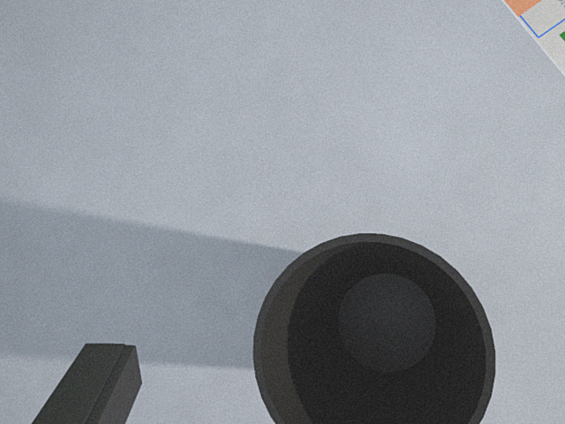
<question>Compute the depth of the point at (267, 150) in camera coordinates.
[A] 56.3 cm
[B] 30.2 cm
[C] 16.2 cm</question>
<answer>[B]</answer>
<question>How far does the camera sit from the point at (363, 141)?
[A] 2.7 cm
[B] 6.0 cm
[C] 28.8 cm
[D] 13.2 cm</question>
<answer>[C]</answer>
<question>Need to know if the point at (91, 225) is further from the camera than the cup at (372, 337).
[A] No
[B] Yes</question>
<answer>[B]</answer>
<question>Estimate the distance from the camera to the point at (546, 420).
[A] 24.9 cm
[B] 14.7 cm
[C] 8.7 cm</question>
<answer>[A]</answer>
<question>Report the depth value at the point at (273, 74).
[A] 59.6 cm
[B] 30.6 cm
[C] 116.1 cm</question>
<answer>[B]</answer>
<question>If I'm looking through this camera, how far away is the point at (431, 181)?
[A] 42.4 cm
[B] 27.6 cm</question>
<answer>[B]</answer>
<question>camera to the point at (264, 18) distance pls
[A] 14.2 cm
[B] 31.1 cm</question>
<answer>[B]</answer>
